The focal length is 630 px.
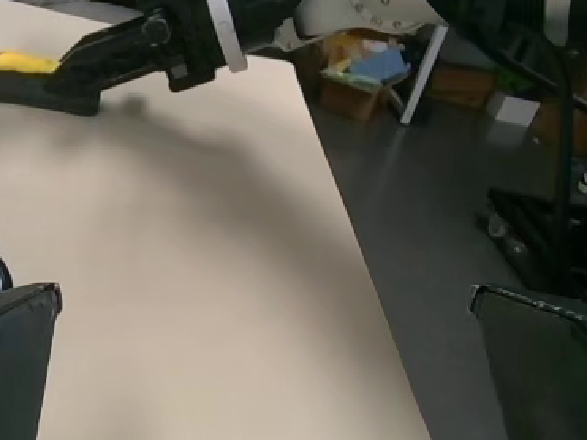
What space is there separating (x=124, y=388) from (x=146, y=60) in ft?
0.70

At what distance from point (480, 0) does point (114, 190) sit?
0.642ft

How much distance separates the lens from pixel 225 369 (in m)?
0.23

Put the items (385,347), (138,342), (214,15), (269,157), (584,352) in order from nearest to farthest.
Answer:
(584,352) → (138,342) → (385,347) → (214,15) → (269,157)

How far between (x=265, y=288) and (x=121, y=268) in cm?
6.4

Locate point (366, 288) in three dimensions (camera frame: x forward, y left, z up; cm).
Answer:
(30.3, -3.4, -3.3)

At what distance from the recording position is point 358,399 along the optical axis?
0.23 metres

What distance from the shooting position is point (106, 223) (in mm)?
280

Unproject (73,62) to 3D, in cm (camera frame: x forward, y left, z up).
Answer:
(35.4, 12.8, 9.2)

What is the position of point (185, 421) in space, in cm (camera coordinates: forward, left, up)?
(19.8, 3.5, -6.6)

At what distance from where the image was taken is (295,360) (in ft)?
0.80

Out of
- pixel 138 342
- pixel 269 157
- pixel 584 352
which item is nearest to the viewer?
pixel 584 352

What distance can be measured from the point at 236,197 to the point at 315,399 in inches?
5.59

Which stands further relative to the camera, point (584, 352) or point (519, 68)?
point (519, 68)

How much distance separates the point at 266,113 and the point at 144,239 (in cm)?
20.6

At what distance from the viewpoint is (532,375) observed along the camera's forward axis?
0.294ft

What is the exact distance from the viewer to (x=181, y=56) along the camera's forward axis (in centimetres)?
35.1

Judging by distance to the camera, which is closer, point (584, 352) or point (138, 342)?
point (584, 352)

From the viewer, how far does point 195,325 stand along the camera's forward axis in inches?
9.46

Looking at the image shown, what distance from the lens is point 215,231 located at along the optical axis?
11.96 inches

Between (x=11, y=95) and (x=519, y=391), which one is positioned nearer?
(x=519, y=391)

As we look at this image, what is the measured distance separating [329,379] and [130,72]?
0.22m

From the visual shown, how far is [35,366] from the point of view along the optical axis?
0.286 ft
